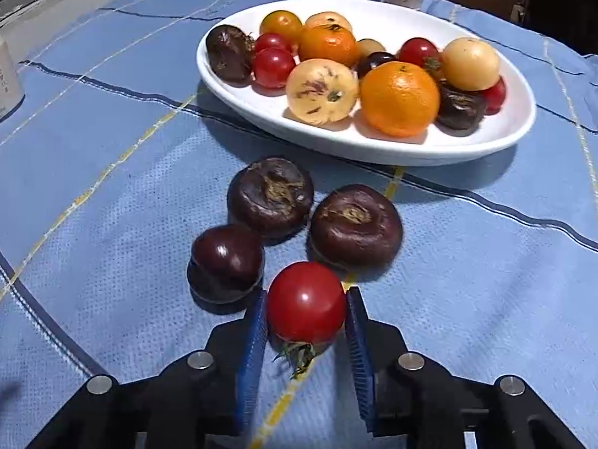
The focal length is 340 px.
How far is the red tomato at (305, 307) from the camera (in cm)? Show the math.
Physical size: about 2.9 cm
Endpoints: (302, 343), (310, 261)
Apparent size = sqrt((310 - 302)^2 + (343 - 261)^2) = 82 px
Distance = focal length * physical size / apparent size = 340 * 2.9 / 82 = 12.0 cm
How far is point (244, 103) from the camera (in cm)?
16.5
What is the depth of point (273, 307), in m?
0.114
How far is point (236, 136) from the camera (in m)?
0.205
